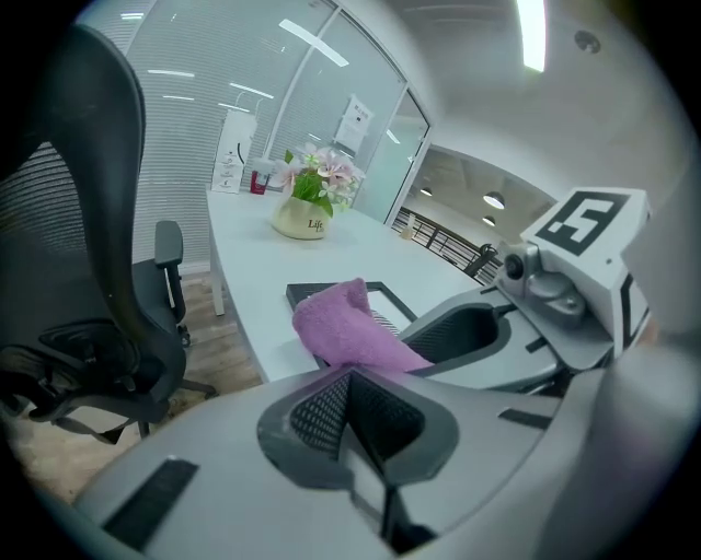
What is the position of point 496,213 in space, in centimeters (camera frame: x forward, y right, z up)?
(319.8, 369.9, 170.0)

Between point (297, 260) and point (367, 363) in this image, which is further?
point (297, 260)

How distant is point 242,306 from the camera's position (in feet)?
0.456

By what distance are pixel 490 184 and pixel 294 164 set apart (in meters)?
4.674

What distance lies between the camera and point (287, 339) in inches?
5.15

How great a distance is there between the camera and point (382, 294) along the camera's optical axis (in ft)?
0.795

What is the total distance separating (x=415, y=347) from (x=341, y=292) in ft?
0.247

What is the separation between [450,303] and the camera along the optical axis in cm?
13.4

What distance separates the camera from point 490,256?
62.57 inches

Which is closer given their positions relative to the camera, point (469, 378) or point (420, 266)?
point (469, 378)

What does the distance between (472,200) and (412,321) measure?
4.775 metres

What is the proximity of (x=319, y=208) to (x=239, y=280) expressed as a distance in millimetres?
217

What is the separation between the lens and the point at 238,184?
1.577 ft

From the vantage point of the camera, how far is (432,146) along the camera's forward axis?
6.548 feet

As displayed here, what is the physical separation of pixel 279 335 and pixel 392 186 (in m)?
2.554

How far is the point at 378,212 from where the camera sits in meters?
2.302

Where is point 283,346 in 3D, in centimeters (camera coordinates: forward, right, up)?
(12.4, -5.4, -5.3)

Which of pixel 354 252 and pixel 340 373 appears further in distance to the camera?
pixel 354 252

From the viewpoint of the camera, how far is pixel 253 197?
1.716 ft

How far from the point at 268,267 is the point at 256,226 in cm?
15.9

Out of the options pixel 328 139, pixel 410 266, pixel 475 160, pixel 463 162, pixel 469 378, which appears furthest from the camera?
pixel 463 162

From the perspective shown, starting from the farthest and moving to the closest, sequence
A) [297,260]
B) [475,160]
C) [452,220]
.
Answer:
[452,220] → [475,160] → [297,260]

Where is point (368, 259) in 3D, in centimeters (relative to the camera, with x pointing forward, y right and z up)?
(37.2, 4.2, 4.8)
